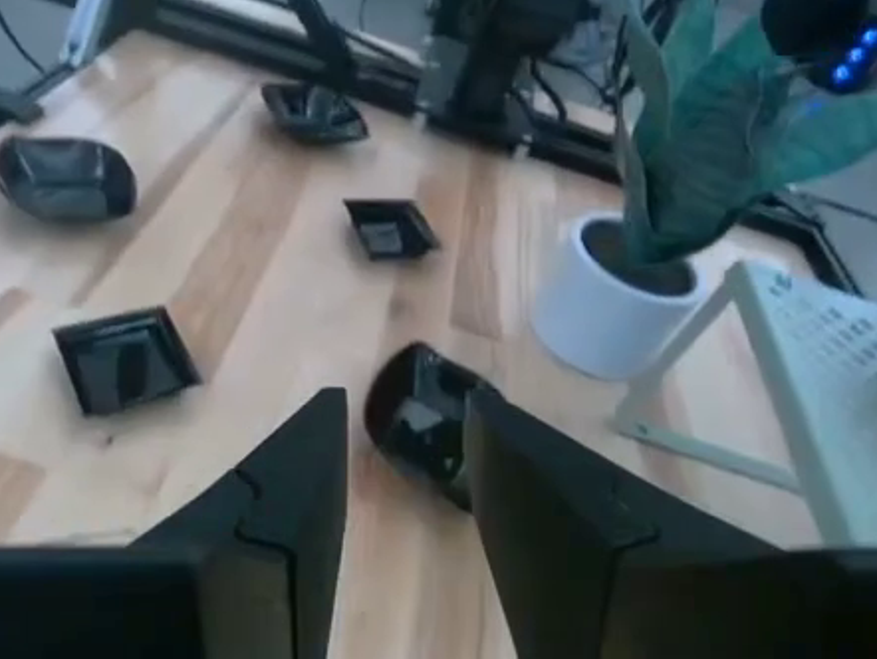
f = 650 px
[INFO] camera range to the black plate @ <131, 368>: 35 cm
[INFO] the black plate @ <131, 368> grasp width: 6 cm
